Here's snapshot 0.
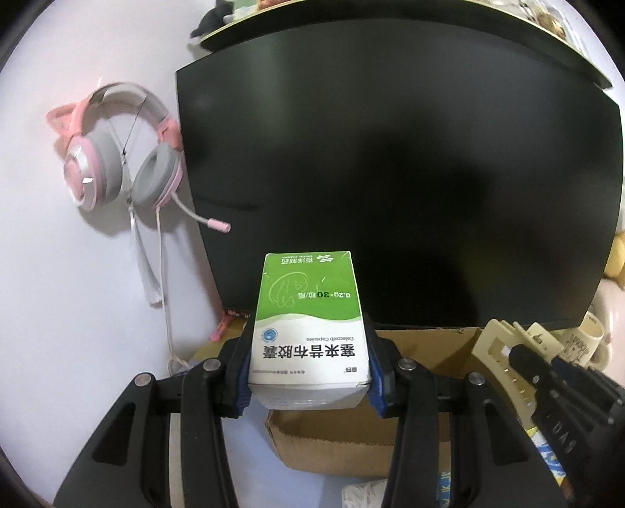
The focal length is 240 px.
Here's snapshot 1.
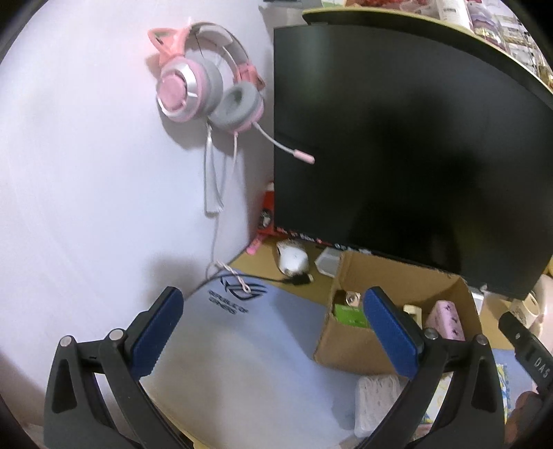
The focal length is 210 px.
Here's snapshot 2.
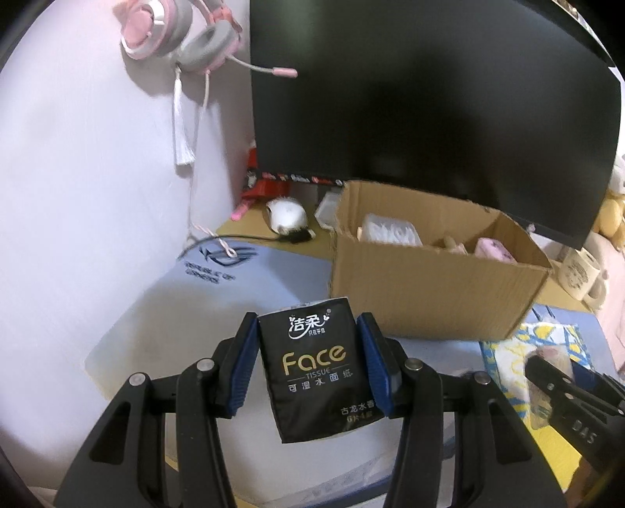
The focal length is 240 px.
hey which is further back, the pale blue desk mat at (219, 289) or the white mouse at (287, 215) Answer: Probably the white mouse.
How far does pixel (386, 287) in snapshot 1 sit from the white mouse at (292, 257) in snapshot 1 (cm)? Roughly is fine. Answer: 19 centimetres or so.
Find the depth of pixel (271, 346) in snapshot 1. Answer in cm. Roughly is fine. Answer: Its depth is about 28 centimetres.
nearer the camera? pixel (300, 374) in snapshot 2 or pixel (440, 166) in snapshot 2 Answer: Going with pixel (300, 374) in snapshot 2.
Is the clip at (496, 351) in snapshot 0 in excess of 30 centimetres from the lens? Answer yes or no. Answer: No.
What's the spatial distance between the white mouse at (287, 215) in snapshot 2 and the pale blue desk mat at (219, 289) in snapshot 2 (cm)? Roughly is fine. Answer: roughly 17 centimetres
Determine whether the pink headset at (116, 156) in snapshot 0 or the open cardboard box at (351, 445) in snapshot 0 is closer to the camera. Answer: Looks like the open cardboard box.
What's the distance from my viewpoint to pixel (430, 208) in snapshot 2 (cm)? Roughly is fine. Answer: The camera is 28 centimetres from pixel (430, 208) in snapshot 2.
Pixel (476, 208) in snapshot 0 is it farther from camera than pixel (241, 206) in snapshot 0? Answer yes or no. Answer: No.
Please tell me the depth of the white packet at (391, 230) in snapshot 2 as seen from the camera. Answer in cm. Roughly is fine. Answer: Estimated at 23 centimetres.
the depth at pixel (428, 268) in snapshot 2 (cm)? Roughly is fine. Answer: The depth is 17 centimetres.
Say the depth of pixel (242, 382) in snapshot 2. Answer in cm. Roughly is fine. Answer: 8 centimetres or so.
